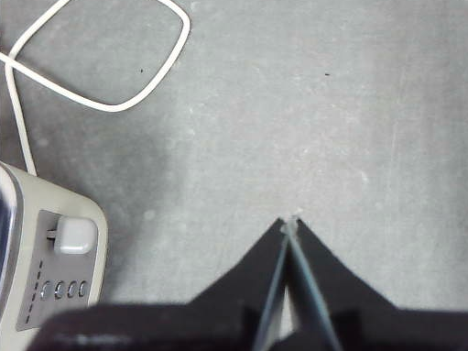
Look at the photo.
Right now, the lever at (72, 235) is 24.6 centimeters from the gripper tips.
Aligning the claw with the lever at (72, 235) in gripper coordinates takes 16.6 centimeters left and 10.2 centimeters down.
